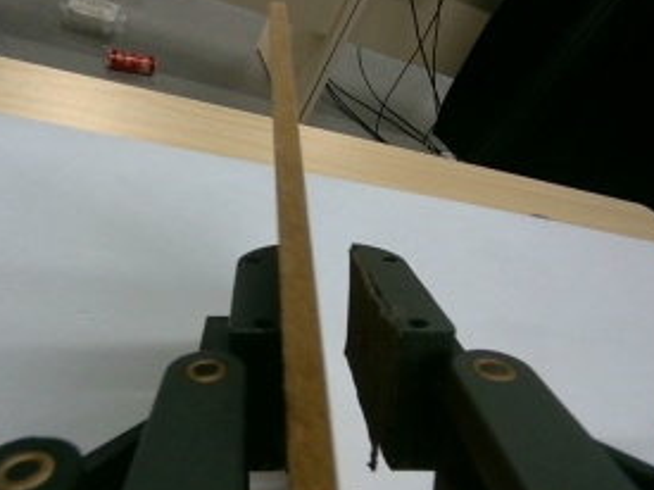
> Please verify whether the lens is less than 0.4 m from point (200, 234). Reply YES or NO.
YES
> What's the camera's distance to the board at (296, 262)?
Approximately 7.6 cm
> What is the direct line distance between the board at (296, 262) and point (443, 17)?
Approximately 175.1 cm
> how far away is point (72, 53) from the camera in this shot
Approximately 151.7 cm
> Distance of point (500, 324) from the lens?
Approximately 29.6 cm
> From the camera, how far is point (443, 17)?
Approximately 163.9 cm
